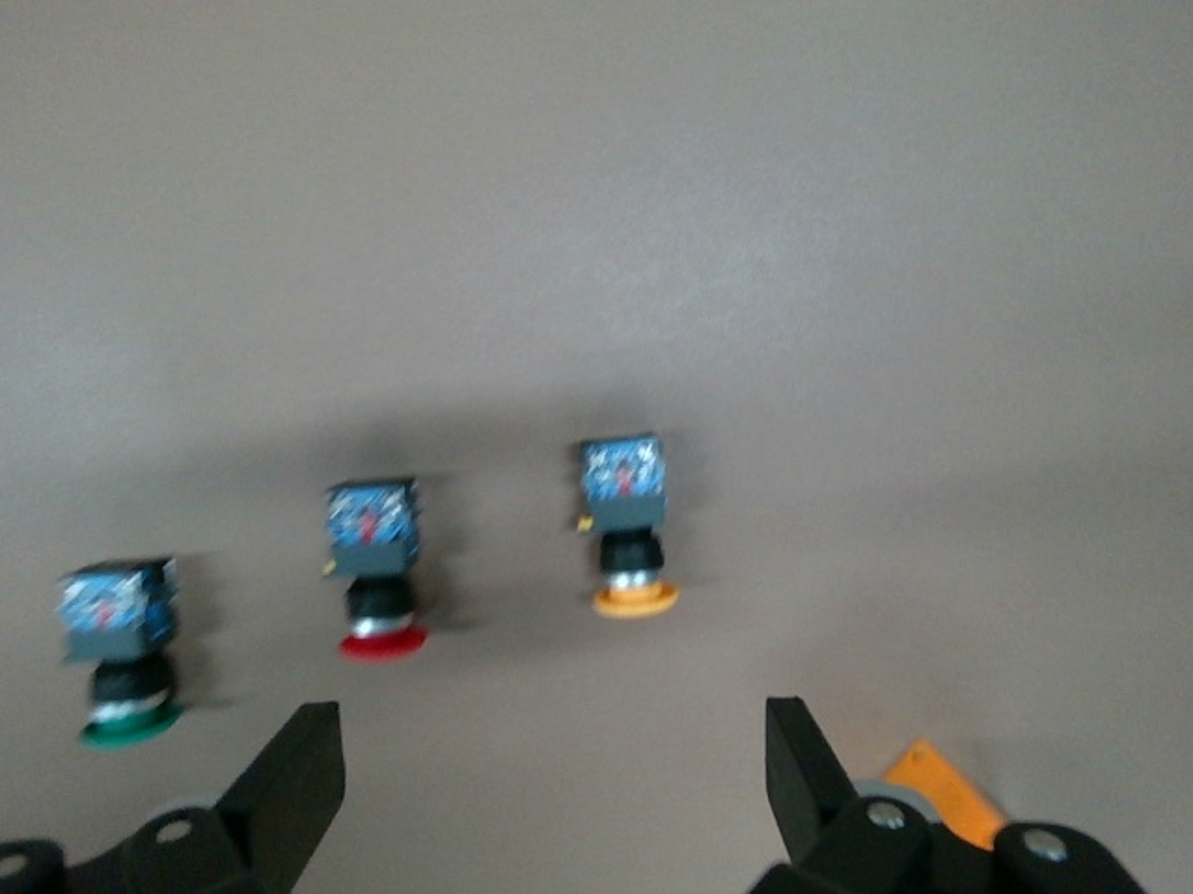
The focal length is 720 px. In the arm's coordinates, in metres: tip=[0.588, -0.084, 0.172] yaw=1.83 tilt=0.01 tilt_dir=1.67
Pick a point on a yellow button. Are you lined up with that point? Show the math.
Yellow button: pixel (629, 524)
Where the gripper would land: (570, 530)
Offset right in the picture ≈ 0.027 m
Offset up in the picture ≈ 0.007 m
Picture right, in the arm's axes = (cos(yaw), sin(yaw)) = (cos(1.83), sin(1.83)) = (-0.256, 0.967)
Picture up, in the arm's axes = (-sin(yaw), cos(yaw)) = (-0.967, -0.256)
Move = offset right · picture right + offset up · picture up = 0.027 · (-0.256, 0.967) + 0.007 · (-0.967, -0.256) = (-0.014, 0.024) m
Target = tip + move = (0.588, -0.084) + (-0.014, 0.024) = (0.574, -0.060) m
Length of the move = √((-0.014)² + 0.024²) = 0.028 m
Lined up (within 0.02 m)? 0.028 ≥ 0.02, so no
